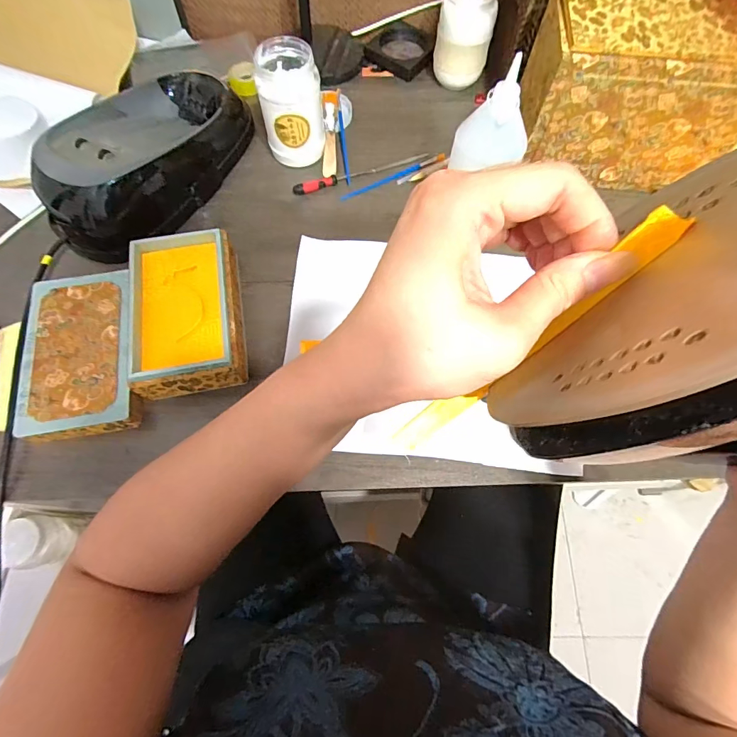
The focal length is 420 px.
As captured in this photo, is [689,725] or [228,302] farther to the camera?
[228,302]

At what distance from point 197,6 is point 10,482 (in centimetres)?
75.1

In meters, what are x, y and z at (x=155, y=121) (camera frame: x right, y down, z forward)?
(-0.280, -0.325, 0.547)

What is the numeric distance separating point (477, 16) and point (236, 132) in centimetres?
35.7

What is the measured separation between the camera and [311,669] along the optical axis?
0.24 metres

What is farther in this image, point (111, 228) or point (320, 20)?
point (320, 20)

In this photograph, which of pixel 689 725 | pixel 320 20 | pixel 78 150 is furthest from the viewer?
pixel 320 20

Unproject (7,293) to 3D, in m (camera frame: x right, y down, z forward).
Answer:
(-0.433, -0.090, 0.498)

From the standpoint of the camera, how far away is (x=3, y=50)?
1.780 ft

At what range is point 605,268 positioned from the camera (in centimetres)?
16.0

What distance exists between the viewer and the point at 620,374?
14.4 cm

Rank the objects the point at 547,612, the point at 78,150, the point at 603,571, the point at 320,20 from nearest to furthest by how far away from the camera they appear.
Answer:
the point at 78,150 → the point at 547,612 → the point at 320,20 → the point at 603,571

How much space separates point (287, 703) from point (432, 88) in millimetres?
759

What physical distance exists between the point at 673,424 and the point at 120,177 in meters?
0.57

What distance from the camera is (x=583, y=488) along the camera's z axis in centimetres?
109.1

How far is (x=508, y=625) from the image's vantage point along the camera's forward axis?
1.540ft

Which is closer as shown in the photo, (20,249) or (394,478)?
(394,478)

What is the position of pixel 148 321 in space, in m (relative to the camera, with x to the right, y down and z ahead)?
(-0.237, -0.050, 0.446)

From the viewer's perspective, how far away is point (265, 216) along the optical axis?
0.55 metres

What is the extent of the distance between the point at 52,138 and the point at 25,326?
21.2cm

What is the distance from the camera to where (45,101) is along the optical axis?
0.55m

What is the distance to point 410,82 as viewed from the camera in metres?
0.65

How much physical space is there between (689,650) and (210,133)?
70.1 centimetres
